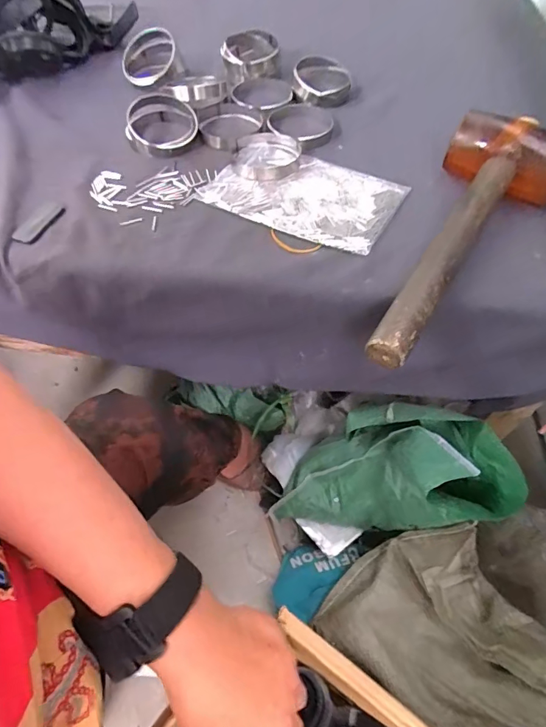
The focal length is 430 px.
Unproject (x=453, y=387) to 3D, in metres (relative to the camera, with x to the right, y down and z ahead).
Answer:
(0.179, 0.024, 0.431)

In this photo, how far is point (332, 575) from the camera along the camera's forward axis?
1.899ft

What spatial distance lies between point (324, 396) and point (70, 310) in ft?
1.62

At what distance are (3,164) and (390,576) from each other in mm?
638

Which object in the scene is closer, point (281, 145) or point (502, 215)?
point (502, 215)

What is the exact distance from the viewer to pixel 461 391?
0.43 m

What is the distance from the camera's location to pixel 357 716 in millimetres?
436

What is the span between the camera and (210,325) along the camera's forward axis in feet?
1.30

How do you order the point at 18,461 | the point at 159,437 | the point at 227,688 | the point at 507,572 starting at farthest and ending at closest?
1. the point at 507,572
2. the point at 159,437
3. the point at 227,688
4. the point at 18,461

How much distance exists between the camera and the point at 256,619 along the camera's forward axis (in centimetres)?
28.8

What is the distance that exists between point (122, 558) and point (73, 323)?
254 mm

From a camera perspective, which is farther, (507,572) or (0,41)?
(507,572)

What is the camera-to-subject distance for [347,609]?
1.710 feet

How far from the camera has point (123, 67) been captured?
522 mm

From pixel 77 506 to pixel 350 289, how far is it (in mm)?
250

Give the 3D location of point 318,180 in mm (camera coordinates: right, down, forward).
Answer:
(43, -176, 419)

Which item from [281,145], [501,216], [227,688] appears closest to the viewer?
[227,688]

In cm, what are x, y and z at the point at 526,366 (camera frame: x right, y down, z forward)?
(22.5, 0.3, 38.7)

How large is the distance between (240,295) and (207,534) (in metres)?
0.47

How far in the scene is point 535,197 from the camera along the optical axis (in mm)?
395

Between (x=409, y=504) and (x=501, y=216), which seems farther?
(x=409, y=504)

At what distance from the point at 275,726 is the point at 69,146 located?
515mm

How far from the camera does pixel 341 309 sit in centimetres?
35.8
